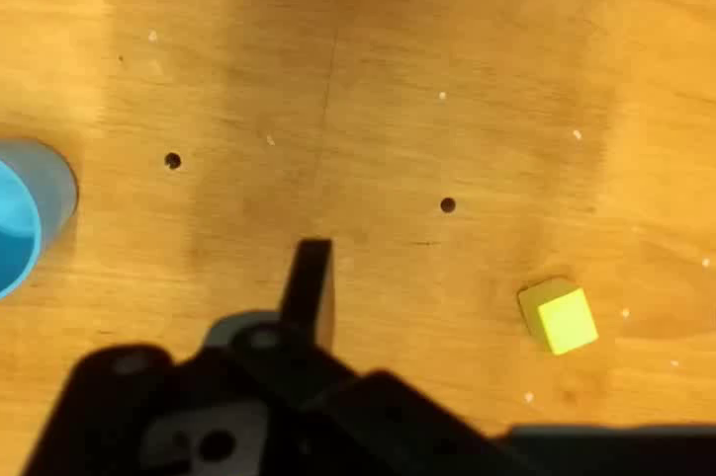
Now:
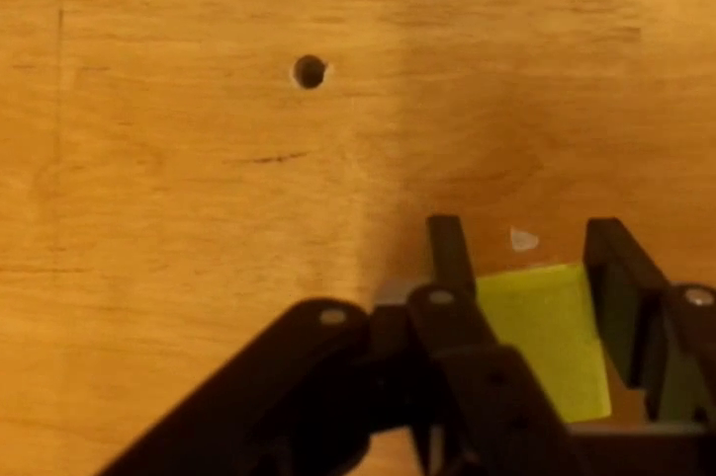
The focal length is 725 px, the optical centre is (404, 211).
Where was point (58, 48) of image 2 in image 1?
[314, 174]
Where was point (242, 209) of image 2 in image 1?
[403, 265]
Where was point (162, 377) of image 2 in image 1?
[352, 341]
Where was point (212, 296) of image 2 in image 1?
[382, 305]
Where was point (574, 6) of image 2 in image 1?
[570, 193]
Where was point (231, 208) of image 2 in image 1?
[398, 264]
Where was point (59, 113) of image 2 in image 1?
[310, 208]
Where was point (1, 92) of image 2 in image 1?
[276, 192]
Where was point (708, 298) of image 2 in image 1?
on the gripper
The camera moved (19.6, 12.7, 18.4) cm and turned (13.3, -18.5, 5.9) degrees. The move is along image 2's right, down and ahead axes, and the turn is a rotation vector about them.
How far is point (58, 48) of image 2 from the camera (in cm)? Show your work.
Same point in image 1: (314, 174)
Lens distortion: small
With the camera's turn undone = (314, 174) rotated by (-13.3, 18.5, -5.9) degrees = (557, 343)
Disparity in x = 557 - 58 = 499 px
Pixels from centre = 557 - 404 = 153 px
Depth = (focal length * move right - pixels from centre * move ahead) / disparity = (725 * 19.6 - 153 * 18.4) / 499 = (14210 - 2815.2) / 499 = 11394.8 / 499 = 22.8 cm
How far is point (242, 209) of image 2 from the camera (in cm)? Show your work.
Same point in image 1: (403, 265)
Lens distortion: small
With the camera's turn undone = (403, 265) rotated by (-13.3, 18.5, -5.9) degrees = (668, 437)
Disparity in x = 668 - 242 = 426 px
Pixels from centre = 668 - 404 = 264 px
Depth = (focal length * move right - pixels from centre * move ahead) / disparity = (725 * 19.6 - 264 * 18.4) / 426 = (14210 - 4857.6) / 426 = 9352.4 / 426 = 22.0 cm
